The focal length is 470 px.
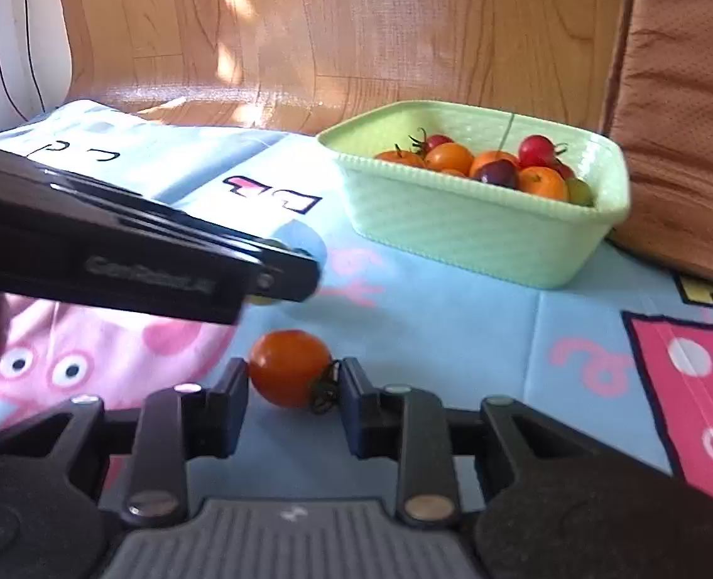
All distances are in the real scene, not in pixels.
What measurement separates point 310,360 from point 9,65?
0.79m

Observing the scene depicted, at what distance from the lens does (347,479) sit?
144 mm

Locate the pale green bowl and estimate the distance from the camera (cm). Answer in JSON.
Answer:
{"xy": [477, 227], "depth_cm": 21.6}

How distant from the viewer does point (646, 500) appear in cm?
5.5

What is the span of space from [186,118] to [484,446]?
50.0 centimetres

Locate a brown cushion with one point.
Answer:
(710,106)

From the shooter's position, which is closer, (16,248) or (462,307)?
(16,248)

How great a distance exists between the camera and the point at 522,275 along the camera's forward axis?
22.7 centimetres

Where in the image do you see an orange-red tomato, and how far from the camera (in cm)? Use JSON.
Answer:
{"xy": [290, 367], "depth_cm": 13.8}

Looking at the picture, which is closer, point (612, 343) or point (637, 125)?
point (612, 343)

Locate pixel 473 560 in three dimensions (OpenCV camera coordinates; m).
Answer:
(0.015, 0.033, 0.050)

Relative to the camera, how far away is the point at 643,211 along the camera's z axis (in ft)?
0.96

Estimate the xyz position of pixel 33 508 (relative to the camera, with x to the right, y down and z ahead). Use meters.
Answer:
(-0.042, 0.031, 0.047)

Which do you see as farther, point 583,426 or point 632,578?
point 583,426

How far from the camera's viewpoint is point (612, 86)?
0.32 m

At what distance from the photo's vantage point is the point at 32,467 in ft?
0.18

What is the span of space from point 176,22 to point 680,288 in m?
0.56

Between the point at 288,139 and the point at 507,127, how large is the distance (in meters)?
0.20

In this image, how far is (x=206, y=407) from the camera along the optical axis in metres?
0.10

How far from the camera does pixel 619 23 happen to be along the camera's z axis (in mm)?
288
